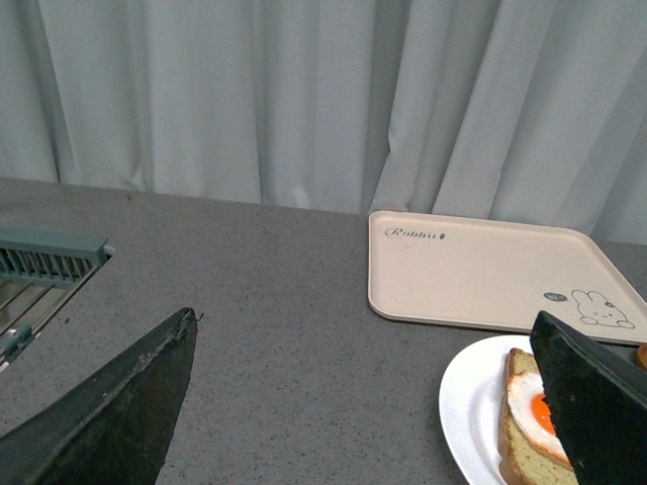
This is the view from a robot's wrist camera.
Pixel column 287, row 268 has a depth from the camera of 57cm.
The distance between the camera and pixel column 589, row 36 comes out to 53cm.
Straight-line distance, the grey-green slotted rack at column 45, row 263 to the plate at column 467, row 405: 61cm.
Comparing the plate at column 467, row 405 and the grey-green slotted rack at column 45, row 263, the more distant object is the grey-green slotted rack.
Pixel column 565, row 103 is at a depth of 58cm.
